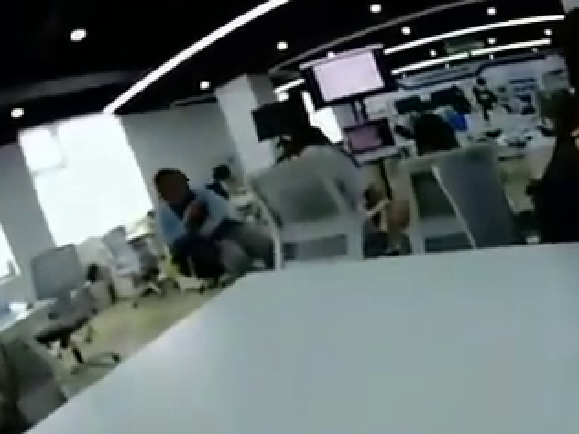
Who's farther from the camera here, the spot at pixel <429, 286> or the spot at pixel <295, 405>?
the spot at pixel <429, 286>

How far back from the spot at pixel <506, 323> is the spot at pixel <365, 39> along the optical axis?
approximately 536.5 cm

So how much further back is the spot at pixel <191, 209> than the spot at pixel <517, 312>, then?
approximately 206.8 cm

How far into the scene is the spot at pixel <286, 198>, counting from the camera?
approximately 181.3 cm

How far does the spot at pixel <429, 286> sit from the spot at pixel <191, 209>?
approximately 210.3 cm

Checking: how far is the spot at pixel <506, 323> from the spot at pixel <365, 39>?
approximately 625.7 cm

